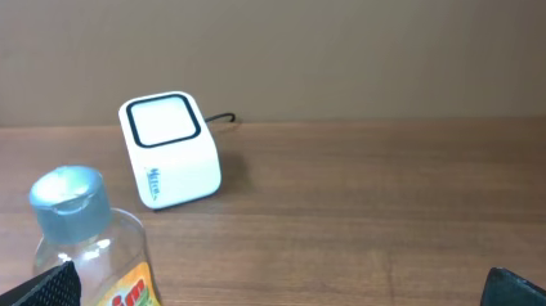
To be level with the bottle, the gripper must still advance 8.2 centimeters.
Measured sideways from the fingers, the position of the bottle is 8.5 centimeters left.
